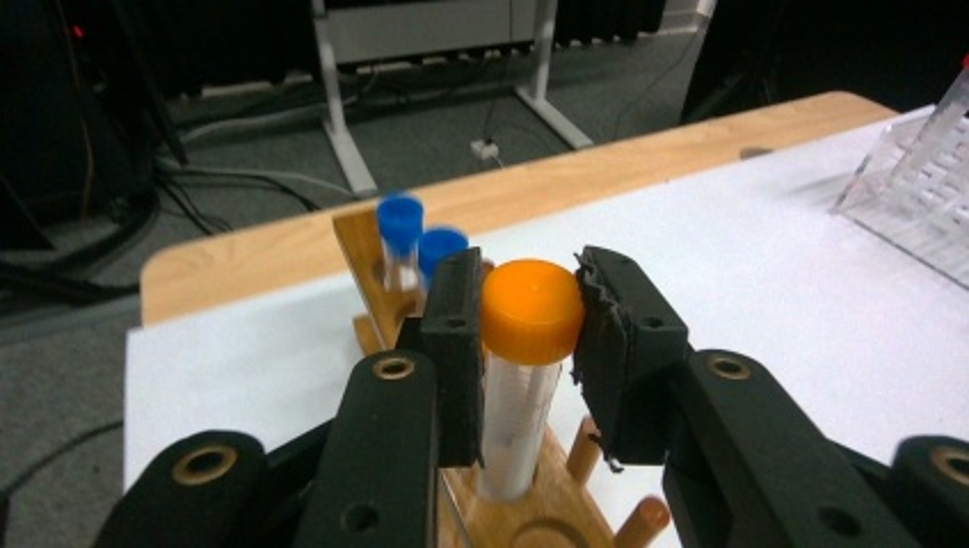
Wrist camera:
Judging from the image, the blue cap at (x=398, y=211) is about 2.1 cm long.
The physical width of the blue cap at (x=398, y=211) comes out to 1.4 cm.
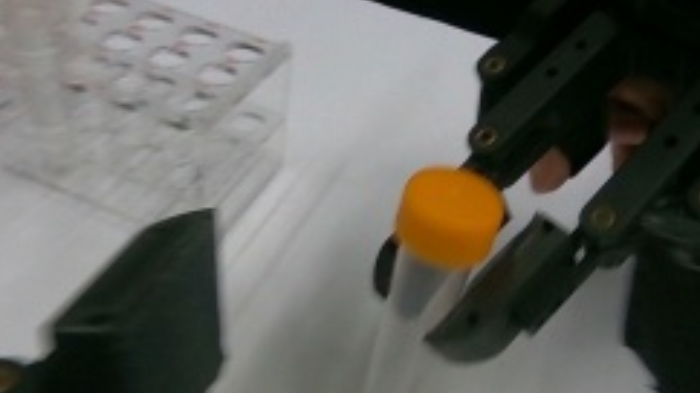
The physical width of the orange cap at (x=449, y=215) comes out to 1.9 cm.
